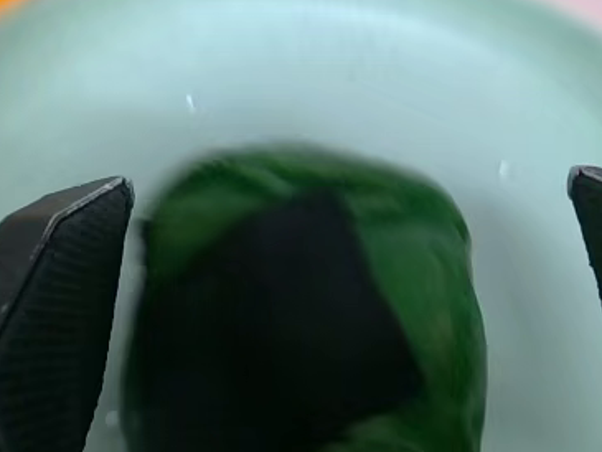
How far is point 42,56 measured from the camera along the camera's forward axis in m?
0.15

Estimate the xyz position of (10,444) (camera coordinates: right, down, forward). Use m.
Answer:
(-0.028, 0.021, 0.064)

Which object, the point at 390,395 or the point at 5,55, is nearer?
the point at 390,395

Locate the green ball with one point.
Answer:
[309,360]

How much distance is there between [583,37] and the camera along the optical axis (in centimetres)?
17.4

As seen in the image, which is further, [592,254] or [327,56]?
[327,56]

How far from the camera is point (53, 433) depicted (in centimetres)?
7.2

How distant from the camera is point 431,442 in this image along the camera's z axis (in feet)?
0.30

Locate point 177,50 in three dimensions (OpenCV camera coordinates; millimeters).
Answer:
(-33, -47, 170)

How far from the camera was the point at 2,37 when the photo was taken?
14.8 centimetres

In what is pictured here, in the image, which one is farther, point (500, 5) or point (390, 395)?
point (500, 5)

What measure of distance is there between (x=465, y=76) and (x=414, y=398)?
11.3cm

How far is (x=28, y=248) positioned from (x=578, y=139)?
14.0cm

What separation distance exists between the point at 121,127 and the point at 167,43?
1.22 inches

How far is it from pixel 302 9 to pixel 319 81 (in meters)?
0.03

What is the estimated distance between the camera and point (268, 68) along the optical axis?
0.17 metres

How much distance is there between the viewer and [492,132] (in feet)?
0.56

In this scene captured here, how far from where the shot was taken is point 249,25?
178 millimetres
